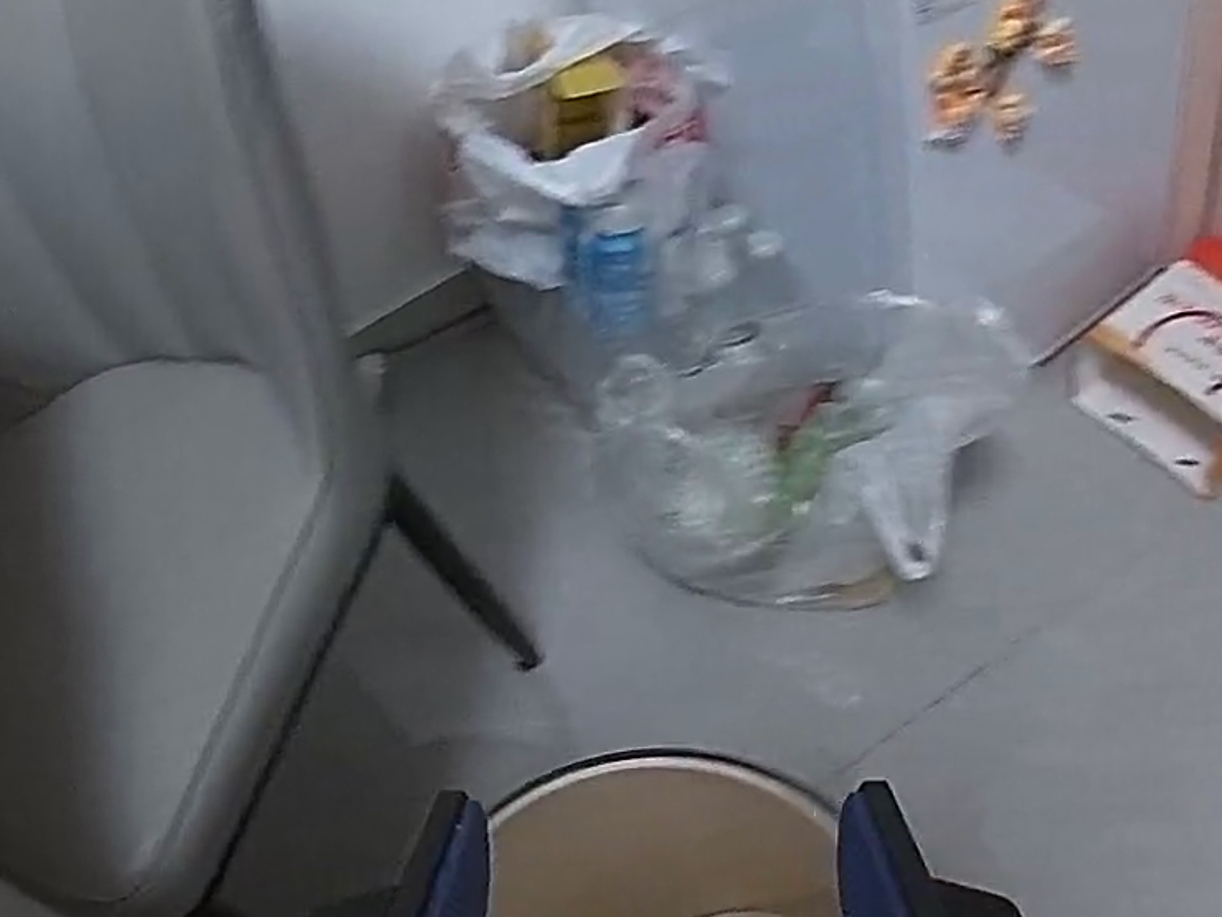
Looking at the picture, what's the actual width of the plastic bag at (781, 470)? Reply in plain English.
It measures about 0.322 m.

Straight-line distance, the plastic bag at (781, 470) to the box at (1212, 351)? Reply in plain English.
Roughly 0.499 m.

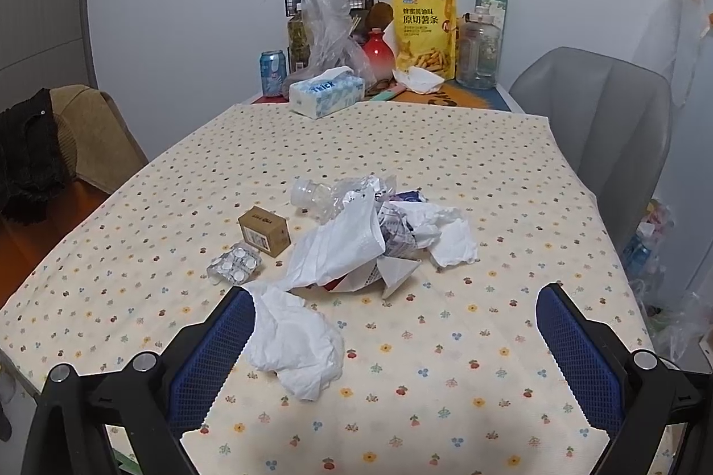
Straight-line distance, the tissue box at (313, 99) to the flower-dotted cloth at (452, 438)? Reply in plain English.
Roughly 0.601 m.

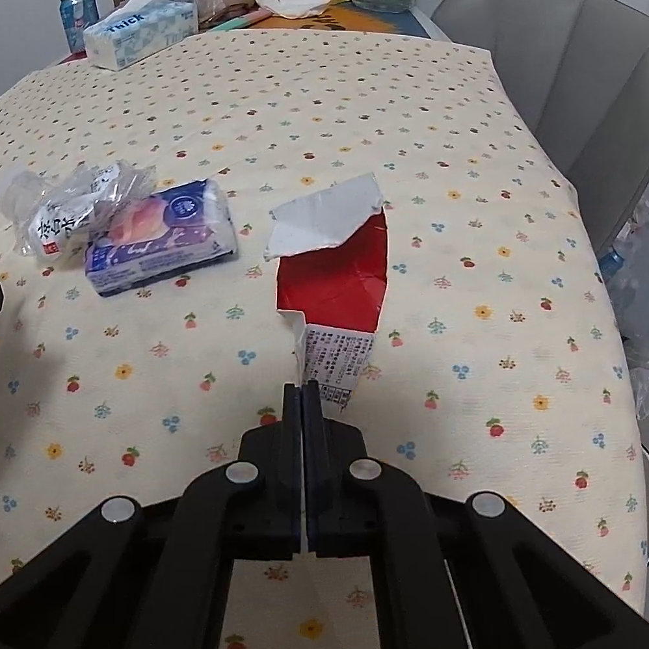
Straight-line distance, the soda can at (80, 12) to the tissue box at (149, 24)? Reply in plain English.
Roughly 0.226 m.

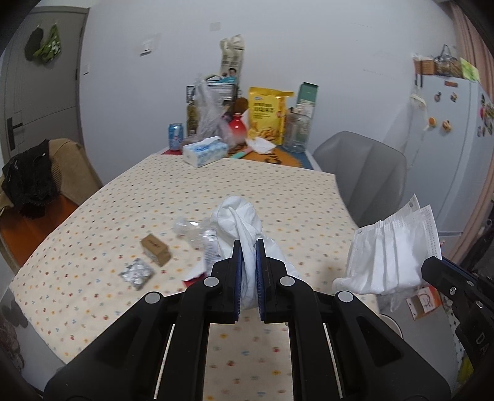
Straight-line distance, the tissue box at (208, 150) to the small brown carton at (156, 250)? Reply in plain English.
Roughly 0.419 m.

